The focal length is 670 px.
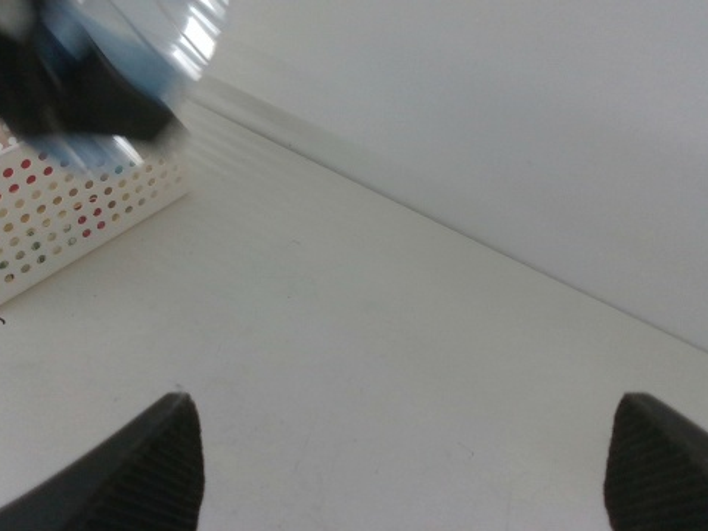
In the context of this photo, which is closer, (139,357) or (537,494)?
(537,494)

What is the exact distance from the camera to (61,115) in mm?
272

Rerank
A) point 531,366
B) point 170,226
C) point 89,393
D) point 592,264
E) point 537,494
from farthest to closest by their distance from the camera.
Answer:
1. point 170,226
2. point 592,264
3. point 531,366
4. point 89,393
5. point 537,494

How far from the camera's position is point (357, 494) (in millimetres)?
475

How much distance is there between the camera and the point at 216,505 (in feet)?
1.530

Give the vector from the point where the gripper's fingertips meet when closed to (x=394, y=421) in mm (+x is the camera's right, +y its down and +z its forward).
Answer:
(22, 90, 400)

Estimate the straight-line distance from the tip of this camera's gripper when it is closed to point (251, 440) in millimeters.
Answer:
406

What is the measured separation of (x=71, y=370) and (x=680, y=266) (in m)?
0.503

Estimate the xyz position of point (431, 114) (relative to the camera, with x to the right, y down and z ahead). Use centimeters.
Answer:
(7.3, -14.3, 62.9)

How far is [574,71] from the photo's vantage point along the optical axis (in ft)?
1.679

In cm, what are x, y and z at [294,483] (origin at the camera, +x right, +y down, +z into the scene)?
(-4.3, 15.5, 47.9)

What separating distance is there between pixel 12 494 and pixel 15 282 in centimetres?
19.4

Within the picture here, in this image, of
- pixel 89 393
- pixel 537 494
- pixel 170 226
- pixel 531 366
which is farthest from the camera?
pixel 170 226

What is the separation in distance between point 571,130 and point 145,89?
14.21 inches

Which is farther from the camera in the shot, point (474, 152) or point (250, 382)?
point (474, 152)

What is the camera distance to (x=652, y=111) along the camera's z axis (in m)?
0.490

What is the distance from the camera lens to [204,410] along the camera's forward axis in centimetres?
52.0

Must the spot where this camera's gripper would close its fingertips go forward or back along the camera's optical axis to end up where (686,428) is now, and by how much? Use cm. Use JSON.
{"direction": "back", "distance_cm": 2.0}

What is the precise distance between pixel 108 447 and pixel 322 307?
50.3cm

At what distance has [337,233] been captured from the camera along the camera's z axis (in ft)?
2.190

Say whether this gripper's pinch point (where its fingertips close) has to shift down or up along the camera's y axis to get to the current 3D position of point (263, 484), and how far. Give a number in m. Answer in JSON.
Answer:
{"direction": "down", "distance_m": 0.124}

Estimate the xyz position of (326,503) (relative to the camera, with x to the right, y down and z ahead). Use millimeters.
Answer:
(-19, 167, 470)

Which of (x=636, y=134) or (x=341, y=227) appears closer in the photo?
(x=636, y=134)

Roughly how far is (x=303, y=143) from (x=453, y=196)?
0.209 metres

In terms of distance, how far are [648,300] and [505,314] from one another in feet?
0.411

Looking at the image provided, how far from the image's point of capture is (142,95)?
30.6cm

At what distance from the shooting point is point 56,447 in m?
0.496
